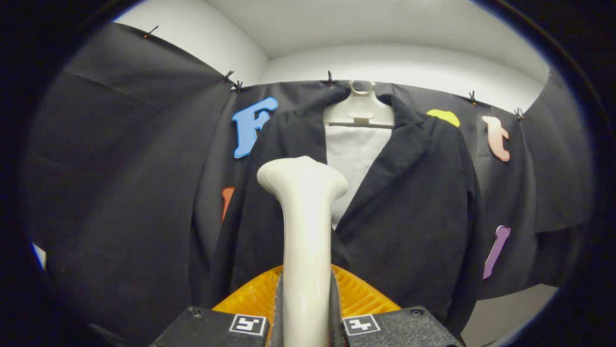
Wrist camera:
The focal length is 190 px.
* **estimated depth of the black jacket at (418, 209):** 22.9 cm
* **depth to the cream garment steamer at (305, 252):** 11.0 cm
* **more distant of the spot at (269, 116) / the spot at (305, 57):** The spot at (305, 57)
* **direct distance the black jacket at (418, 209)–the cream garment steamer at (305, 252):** 19.5 cm
